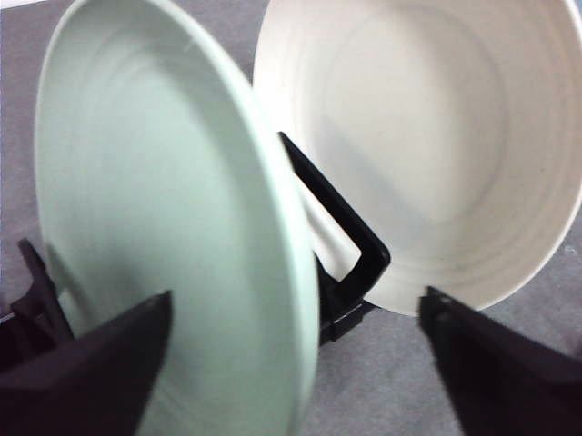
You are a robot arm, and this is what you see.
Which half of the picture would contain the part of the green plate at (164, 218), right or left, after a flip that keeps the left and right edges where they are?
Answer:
left
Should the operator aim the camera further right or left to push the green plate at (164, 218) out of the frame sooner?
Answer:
right
